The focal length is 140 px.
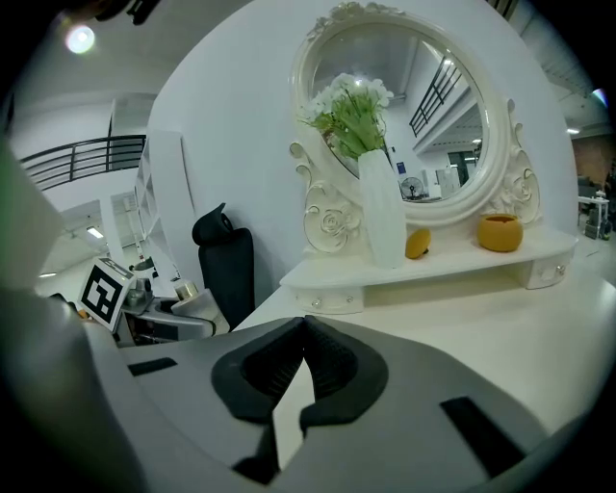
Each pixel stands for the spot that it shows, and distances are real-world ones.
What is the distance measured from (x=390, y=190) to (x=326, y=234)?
0.635 ft

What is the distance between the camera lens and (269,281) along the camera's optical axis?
677mm

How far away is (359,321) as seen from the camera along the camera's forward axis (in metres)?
0.263

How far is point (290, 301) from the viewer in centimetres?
40.4

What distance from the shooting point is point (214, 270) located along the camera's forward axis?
680 mm

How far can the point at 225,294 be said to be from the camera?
2.065 ft

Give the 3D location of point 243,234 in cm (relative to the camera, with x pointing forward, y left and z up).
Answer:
(55.4, 25.7, 4.1)

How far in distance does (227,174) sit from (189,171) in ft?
1.725

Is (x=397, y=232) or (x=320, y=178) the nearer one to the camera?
(x=397, y=232)

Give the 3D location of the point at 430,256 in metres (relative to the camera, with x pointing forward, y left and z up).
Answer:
(0.238, -0.243, -0.024)

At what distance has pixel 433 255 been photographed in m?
0.238

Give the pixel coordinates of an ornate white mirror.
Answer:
(405, 116)

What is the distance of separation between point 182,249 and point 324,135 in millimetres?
1011

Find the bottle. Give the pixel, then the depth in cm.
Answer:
[183, 293], 16.4 cm

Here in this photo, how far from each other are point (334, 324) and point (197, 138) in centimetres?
118.8

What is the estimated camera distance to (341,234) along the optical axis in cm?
35.7

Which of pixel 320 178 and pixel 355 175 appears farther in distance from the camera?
pixel 320 178

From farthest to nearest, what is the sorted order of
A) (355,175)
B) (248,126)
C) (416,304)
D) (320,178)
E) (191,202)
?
1. (191,202)
2. (248,126)
3. (320,178)
4. (355,175)
5. (416,304)

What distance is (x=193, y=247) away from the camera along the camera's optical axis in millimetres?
827
